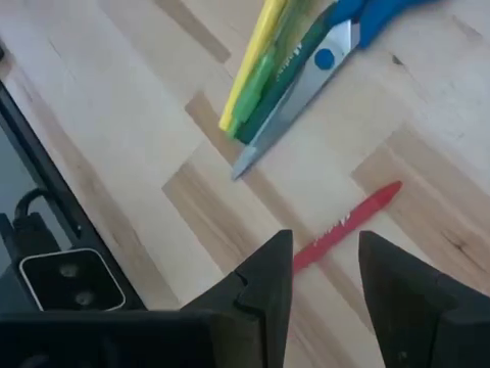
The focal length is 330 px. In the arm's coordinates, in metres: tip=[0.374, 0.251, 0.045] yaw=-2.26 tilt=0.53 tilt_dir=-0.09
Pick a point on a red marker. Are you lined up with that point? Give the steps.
Red marker: at (312, 251)
Going straight down, the gripper lands at: (351, 231)
Error right in the picture ≈ -0.020 m
Error up in the picture ≈ -0.011 m
Picture right, in the arm's axes = (cos(yaw), sin(yaw)) = (cos(-2.26), sin(-2.26)) = (-0.636, -0.772)
Picture up, in the arm's axes = (-sin(yaw), cos(yaw)) = (0.772, -0.636)
Move = error right · picture right + error up · picture up = -0.020 · (-0.636, -0.772) + (-0.011) · (0.772, -0.636) = (0.004, 0.022) m
Target = tip + move = (0.374, 0.251) + (0.004, 0.022) = (0.378, 0.273) m
Length of the move = √(0.004² + 0.022²) = 0.022 m
Lined up (within 0.02 m)? 0.022 ≥ 0.02, so no
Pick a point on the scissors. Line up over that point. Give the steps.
Scissors: at (345, 30)
Going straight down, the gripper lands at: (351, 231)
Error right in the picture ≈ -0.002 m
Error up in the picture ≈ 0.101 m
Picture right, in the arm's axes = (cos(yaw), sin(yaw)) = (cos(-2.26), sin(-2.26)) = (-0.636, -0.772)
Picture up, in the arm's axes = (-sin(yaw), cos(yaw)) = (0.772, -0.636)
Move = error right · picture right + error up · picture up = -0.002 · (-0.636, -0.772) + 0.101 · (0.772, -0.636) = (0.079, -0.063) m
Target = tip + move = (0.374, 0.251) + (0.079, -0.063) = (0.453, 0.188) m
Length of the move = √(0.079² + (-0.063)²) = 0.101 m
Lined up before moving (within 0.02 m)? 0.101 ≥ 0.02, so no
